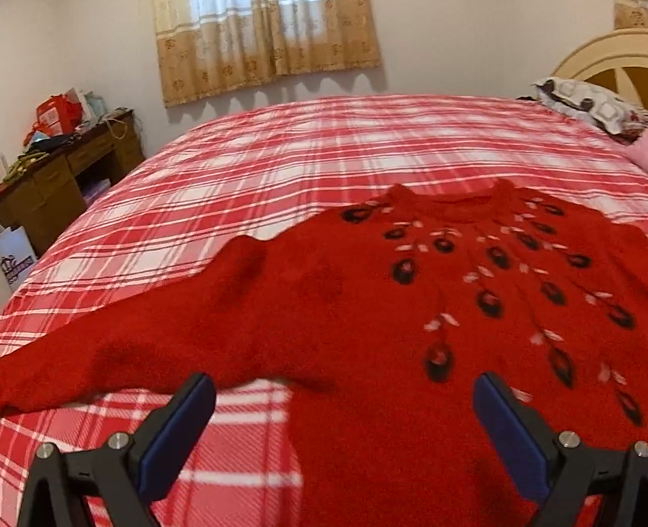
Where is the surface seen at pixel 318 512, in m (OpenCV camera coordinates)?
(-0.005, 0.114, 0.108)

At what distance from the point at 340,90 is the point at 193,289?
71.56 inches

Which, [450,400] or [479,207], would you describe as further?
[479,207]

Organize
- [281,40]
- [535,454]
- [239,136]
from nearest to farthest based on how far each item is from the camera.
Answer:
[535,454]
[239,136]
[281,40]

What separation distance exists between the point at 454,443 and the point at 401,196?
24.5cm

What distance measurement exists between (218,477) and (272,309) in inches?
4.68

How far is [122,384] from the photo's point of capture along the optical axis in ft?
0.58

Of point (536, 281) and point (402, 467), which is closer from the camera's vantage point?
point (402, 467)

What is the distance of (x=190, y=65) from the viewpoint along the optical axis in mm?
1489

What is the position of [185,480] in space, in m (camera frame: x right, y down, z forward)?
(-0.080, 0.118, 0.127)

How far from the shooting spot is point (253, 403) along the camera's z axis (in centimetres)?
16.5

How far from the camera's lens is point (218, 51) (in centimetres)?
145.7

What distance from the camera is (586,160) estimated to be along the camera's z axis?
399mm

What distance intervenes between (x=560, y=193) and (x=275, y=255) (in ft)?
1.18

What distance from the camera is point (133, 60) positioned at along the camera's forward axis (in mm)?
1455

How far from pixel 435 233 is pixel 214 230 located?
0.24m

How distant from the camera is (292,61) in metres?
1.53

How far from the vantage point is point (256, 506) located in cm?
11.6

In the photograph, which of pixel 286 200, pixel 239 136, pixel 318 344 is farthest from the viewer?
pixel 239 136

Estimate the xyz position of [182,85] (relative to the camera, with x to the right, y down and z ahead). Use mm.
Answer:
(-904, -1131, 1565)

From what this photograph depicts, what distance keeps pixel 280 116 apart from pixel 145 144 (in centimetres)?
157.4

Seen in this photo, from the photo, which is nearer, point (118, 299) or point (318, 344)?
point (318, 344)

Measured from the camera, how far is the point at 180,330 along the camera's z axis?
0.21 metres
